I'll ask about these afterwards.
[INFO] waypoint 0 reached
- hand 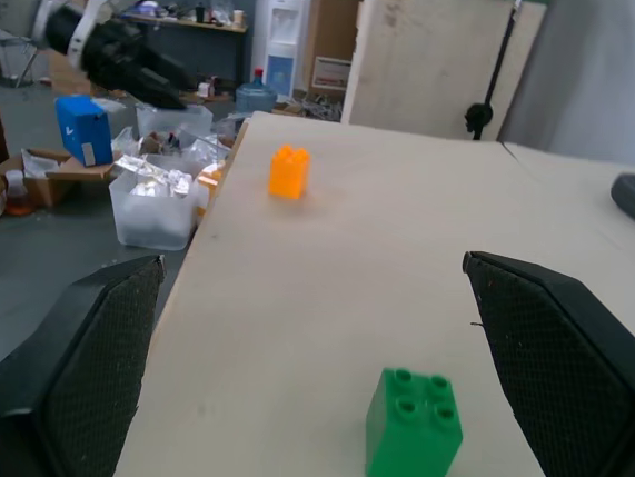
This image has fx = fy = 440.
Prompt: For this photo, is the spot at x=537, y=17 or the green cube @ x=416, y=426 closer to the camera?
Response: The green cube @ x=416, y=426 is closer to the camera.

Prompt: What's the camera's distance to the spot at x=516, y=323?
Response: That's 3.3 inches.

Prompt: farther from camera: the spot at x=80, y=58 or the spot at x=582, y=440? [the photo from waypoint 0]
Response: The spot at x=80, y=58 lies farther out.

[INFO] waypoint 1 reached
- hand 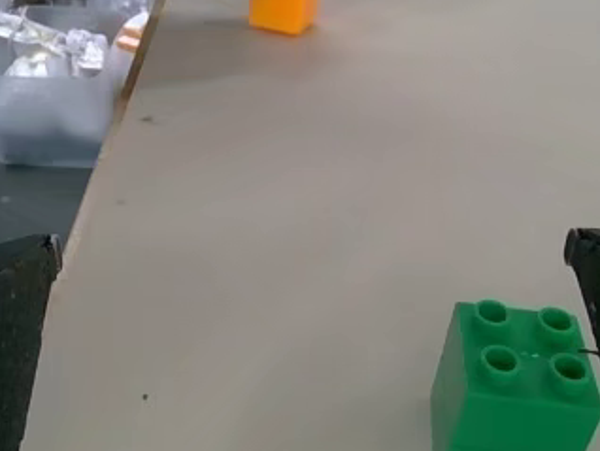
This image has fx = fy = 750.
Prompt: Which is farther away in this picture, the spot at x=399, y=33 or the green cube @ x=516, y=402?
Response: It's the spot at x=399, y=33.

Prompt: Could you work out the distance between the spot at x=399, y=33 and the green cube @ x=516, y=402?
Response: My estimate is 12.1 inches.

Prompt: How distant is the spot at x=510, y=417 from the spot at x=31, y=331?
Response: I get 4.8 inches.

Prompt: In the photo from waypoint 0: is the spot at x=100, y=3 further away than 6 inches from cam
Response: yes

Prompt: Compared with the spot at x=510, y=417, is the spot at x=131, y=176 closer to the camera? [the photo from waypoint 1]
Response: no

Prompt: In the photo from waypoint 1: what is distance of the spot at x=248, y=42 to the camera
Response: 16.1 inches.

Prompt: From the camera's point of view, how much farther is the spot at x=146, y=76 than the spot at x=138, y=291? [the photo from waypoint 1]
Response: 4.7 inches, approximately.

